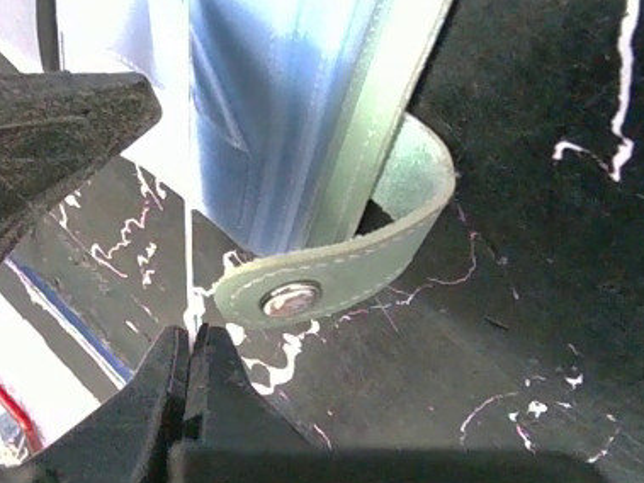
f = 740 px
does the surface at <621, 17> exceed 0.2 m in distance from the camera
no

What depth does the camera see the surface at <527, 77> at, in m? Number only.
0.112

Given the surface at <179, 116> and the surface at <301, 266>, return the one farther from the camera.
surface at <179, 116>

